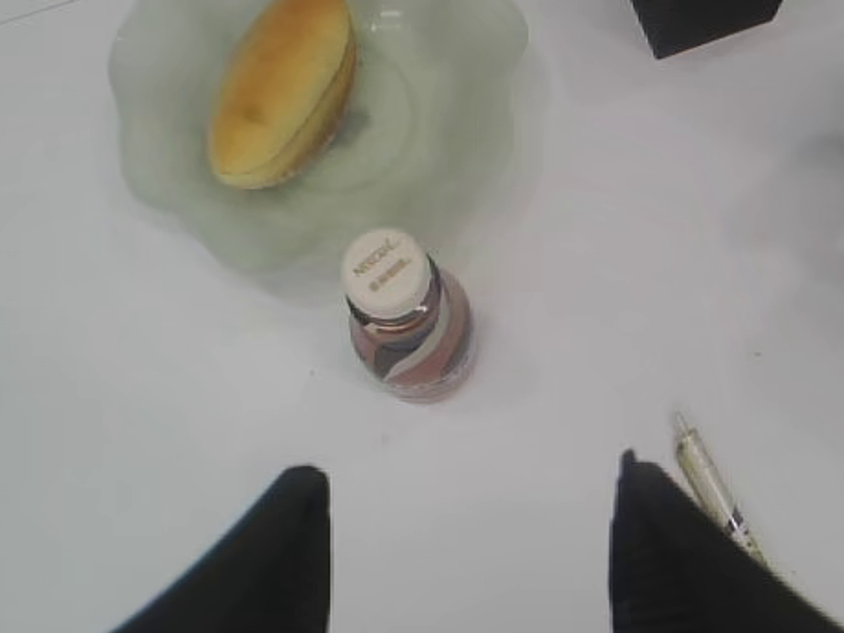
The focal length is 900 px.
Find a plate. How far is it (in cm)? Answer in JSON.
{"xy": [424, 136], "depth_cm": 51.3}
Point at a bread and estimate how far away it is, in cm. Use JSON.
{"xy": [285, 87], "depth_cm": 45.8}
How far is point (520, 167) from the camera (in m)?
0.508
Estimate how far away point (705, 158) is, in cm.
50.1
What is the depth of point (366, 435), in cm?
47.5
